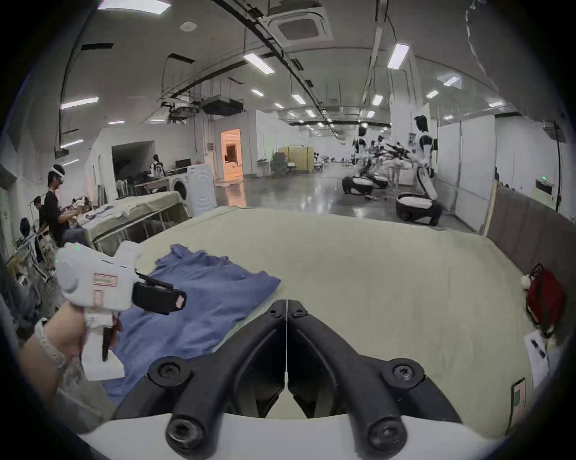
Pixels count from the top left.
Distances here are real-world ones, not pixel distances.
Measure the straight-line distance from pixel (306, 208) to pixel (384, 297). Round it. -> Approximately 2.5 metres.
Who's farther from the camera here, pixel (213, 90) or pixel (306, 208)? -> Pixel (213, 90).
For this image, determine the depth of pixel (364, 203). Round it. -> Approximately 3.0 metres.
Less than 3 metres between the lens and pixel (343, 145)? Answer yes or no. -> No.
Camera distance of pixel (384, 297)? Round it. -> Approximately 0.4 metres.
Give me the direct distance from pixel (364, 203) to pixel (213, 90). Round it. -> Approximately 8.0 metres.
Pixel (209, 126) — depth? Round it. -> Approximately 6.4 metres.
